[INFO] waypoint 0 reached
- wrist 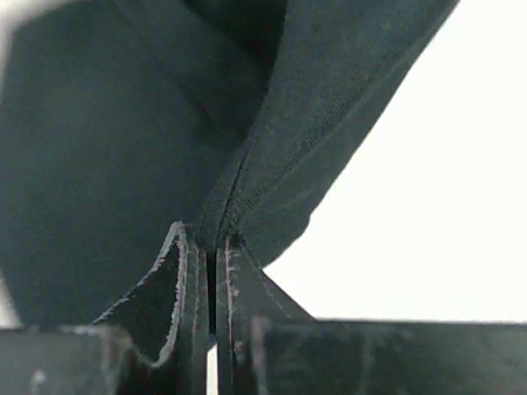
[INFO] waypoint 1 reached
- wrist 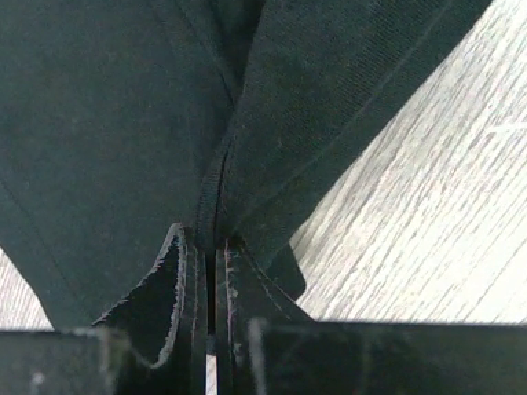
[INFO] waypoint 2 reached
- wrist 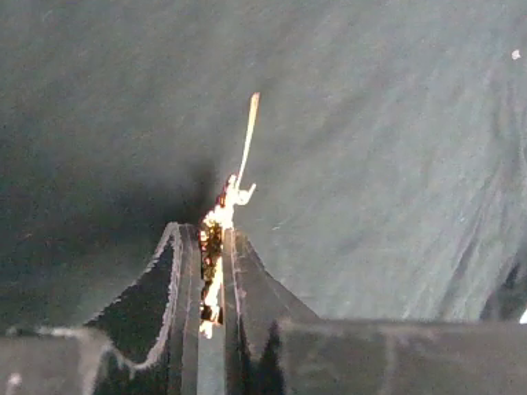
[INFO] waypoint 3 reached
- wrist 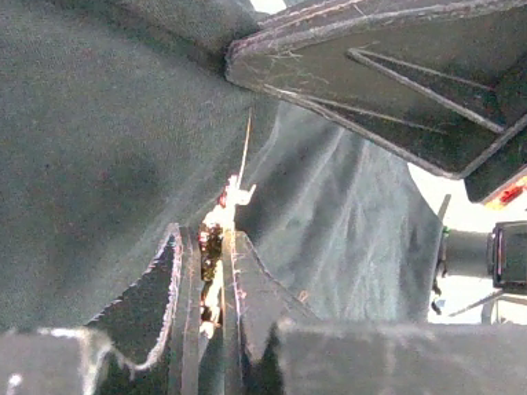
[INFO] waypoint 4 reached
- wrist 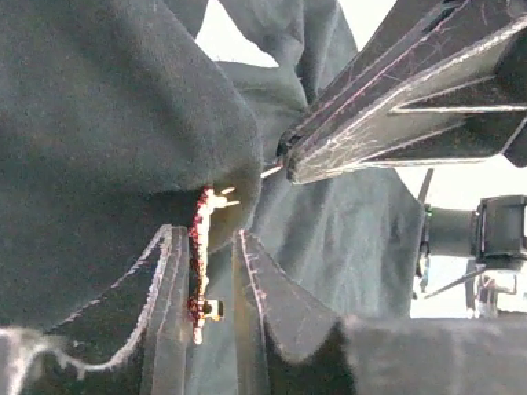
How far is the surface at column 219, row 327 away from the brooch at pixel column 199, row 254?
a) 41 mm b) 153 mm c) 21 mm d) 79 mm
b) 153 mm
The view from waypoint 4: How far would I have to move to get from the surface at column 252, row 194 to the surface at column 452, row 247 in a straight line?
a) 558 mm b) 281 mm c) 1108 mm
a) 558 mm
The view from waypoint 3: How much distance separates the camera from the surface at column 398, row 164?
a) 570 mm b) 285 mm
a) 570 mm
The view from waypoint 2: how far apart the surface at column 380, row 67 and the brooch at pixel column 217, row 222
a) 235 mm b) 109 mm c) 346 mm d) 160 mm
b) 109 mm
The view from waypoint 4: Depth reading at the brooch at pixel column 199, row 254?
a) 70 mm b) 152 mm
b) 152 mm
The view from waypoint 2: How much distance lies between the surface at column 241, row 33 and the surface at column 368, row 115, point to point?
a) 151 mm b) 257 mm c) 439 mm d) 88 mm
d) 88 mm
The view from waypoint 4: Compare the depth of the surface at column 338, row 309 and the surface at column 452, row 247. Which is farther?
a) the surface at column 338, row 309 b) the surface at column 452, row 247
b) the surface at column 452, row 247
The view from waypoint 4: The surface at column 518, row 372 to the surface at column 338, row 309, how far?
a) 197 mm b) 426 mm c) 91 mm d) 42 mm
b) 426 mm
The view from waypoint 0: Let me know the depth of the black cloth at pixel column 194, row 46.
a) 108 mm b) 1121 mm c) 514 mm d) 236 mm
d) 236 mm
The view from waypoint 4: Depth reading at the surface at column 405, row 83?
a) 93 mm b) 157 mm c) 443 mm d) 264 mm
b) 157 mm
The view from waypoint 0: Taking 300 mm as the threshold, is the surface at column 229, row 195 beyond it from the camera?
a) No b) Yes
a) No
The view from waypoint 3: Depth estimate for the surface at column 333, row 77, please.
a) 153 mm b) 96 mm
a) 153 mm
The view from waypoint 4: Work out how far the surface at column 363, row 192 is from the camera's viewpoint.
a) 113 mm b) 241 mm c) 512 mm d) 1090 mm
c) 512 mm
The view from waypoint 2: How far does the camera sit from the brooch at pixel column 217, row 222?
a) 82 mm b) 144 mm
b) 144 mm
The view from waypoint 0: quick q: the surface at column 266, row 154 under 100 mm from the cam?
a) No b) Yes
a) No
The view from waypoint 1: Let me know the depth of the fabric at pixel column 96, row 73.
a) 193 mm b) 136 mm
a) 193 mm
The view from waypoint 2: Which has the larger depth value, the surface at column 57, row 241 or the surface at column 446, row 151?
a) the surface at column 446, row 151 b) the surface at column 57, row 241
a) the surface at column 446, row 151
